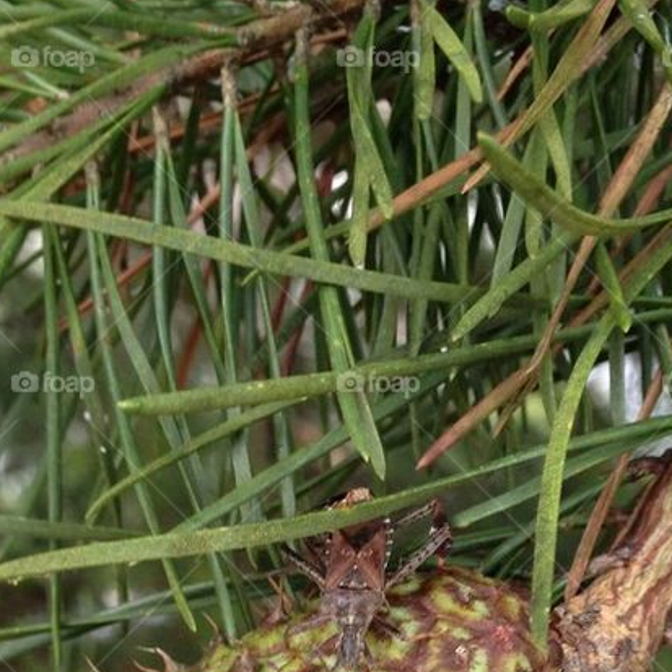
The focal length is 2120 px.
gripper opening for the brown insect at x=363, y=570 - 0.9 cm
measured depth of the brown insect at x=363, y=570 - 21.8 cm
